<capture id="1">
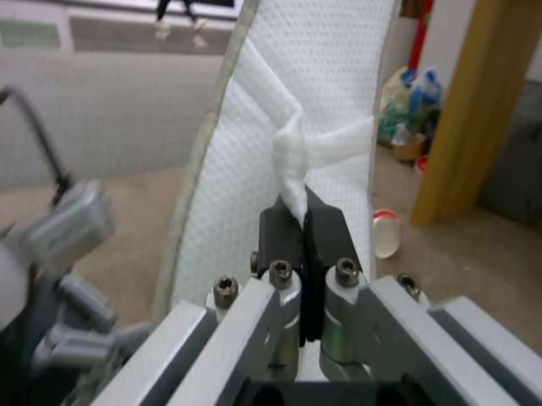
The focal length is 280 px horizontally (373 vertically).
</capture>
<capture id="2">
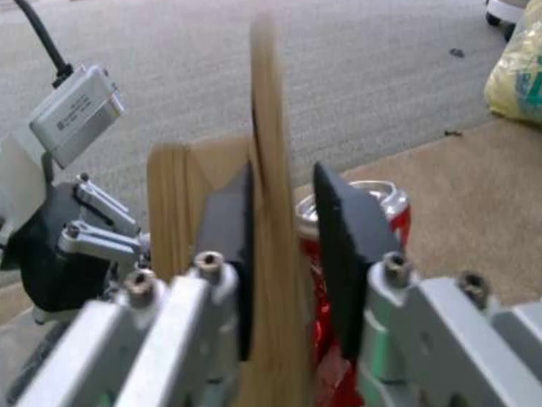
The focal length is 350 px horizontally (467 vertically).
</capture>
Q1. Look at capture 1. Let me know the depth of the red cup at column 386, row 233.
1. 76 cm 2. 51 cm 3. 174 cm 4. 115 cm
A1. 1.

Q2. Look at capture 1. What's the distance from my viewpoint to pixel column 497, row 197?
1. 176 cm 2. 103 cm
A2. 2.

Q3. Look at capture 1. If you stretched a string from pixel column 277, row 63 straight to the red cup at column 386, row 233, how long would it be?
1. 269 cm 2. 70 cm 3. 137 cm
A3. 2.

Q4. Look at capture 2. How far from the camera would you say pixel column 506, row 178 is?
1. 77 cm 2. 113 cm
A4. 1.

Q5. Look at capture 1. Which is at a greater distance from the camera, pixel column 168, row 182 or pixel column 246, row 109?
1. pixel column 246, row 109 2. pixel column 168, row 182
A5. 2.

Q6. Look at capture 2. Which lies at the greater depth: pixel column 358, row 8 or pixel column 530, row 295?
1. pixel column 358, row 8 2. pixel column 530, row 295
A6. 1.

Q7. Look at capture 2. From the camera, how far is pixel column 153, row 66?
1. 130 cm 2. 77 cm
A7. 1.

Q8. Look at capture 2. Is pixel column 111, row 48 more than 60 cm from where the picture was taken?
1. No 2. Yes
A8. 2.

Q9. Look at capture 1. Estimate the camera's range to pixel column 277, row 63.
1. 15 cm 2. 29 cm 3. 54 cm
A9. 1.

